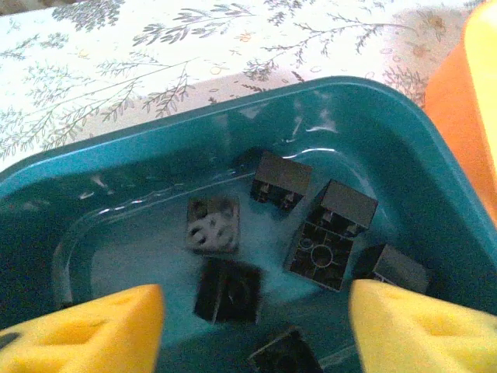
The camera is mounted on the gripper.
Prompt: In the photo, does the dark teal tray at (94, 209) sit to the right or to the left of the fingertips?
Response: Left.

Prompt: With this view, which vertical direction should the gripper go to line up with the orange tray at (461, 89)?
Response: Up.

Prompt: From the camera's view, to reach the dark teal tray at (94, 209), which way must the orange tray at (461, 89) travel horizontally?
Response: Left.

